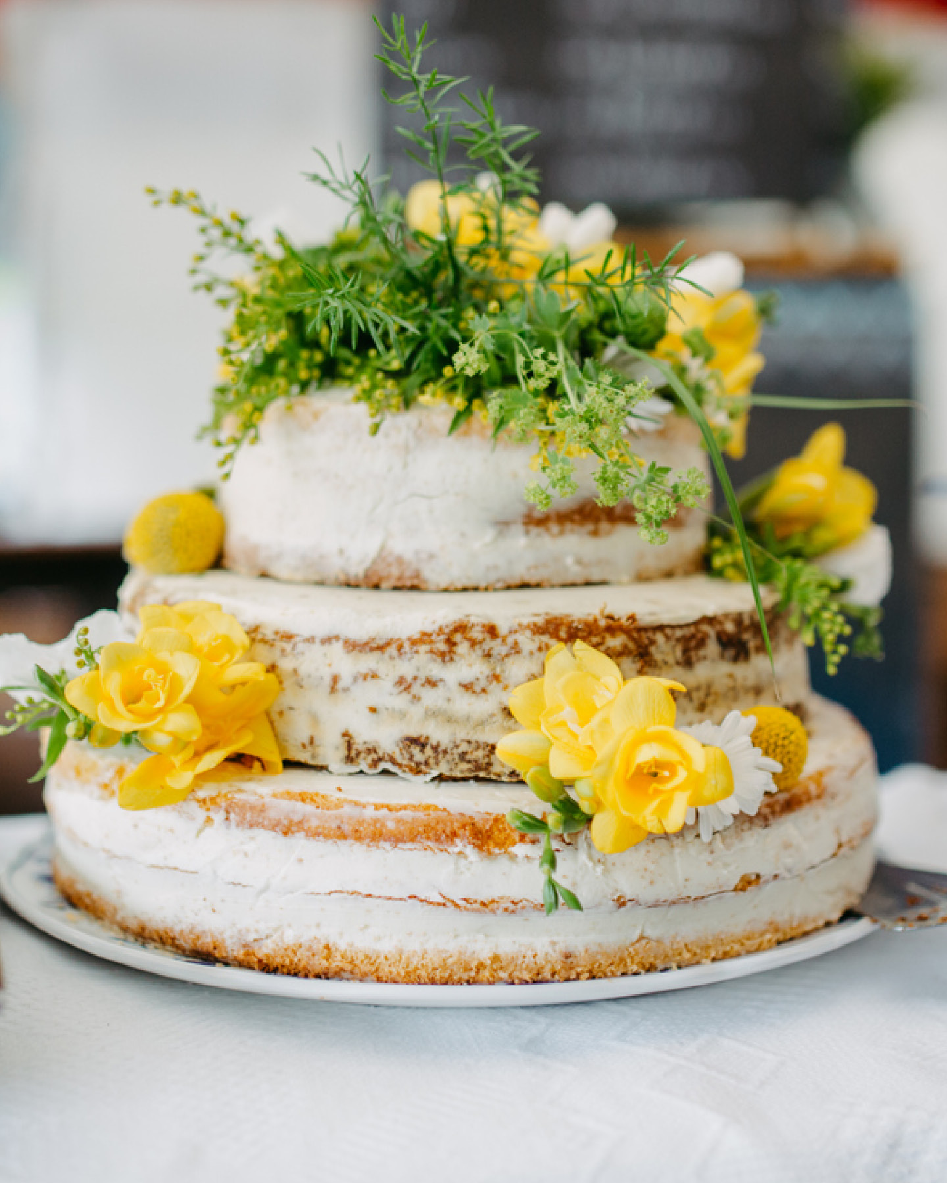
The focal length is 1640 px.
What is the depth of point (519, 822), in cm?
46.8
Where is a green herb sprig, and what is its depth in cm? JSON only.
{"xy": [547, 828], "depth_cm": 46.8}
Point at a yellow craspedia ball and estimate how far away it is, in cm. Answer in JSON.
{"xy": [175, 535], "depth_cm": 56.2}
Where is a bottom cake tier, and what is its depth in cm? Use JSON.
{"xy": [455, 872], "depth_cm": 48.3}
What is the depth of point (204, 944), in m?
0.505
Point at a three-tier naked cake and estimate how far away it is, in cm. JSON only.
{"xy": [437, 727], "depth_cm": 50.3}
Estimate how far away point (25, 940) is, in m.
0.534
